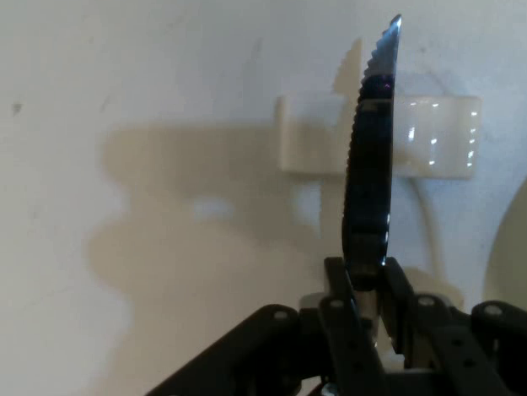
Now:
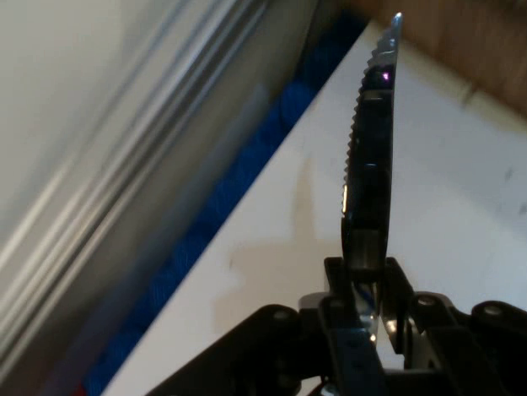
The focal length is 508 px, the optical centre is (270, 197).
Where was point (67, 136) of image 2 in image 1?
out of view
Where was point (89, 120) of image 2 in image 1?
out of view
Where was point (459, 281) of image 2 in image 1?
[445, 32]
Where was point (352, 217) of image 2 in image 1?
moved
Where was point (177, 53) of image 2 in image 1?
out of view
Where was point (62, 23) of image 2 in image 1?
out of view
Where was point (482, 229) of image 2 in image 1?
out of view
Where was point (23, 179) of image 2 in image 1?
out of view
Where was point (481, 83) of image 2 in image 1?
out of view
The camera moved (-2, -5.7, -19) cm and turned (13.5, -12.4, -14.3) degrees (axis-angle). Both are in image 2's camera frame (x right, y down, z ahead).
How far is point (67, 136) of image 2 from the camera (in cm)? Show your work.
Same point in image 1: out of view, so can't triangulate
Estimated depth ≈ 51.2 cm
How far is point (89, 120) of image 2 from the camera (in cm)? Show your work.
Same point in image 1: out of view, so can't triangulate
Estimated depth ≈ 51.1 cm
